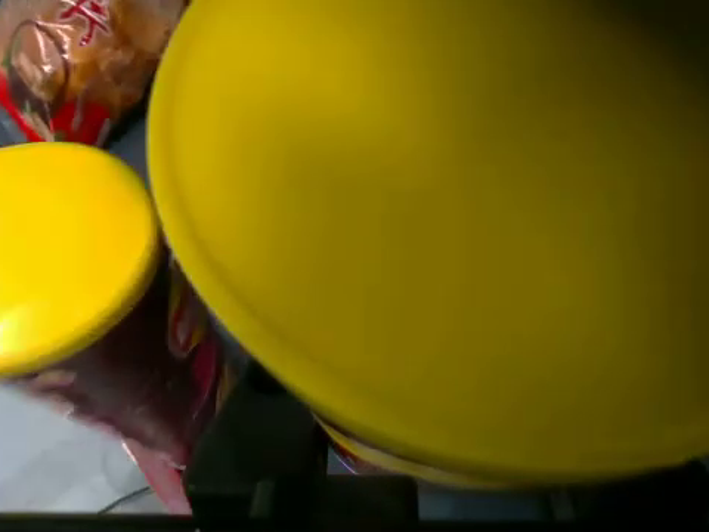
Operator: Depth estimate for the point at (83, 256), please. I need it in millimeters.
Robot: 122 millimeters.
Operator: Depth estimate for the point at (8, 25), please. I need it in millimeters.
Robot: 382 millimeters.
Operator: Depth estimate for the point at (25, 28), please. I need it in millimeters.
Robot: 368 millimeters.
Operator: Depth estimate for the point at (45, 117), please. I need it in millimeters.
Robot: 376 millimeters.
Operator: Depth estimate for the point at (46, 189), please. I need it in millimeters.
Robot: 131 millimeters.
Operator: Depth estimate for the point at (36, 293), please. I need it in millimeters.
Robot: 117 millimeters.
